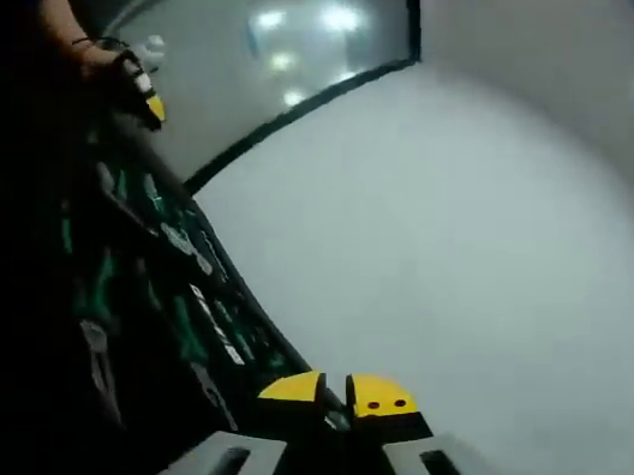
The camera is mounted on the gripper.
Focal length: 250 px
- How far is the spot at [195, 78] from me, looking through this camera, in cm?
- 74.2 centimetres.
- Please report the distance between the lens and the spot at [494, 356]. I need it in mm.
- 472 millimetres.
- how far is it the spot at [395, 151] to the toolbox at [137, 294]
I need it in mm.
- 919 millimetres.
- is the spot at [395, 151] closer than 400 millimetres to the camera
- No.
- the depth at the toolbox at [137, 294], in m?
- 0.141 metres.
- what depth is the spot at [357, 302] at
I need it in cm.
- 64.5 centimetres.
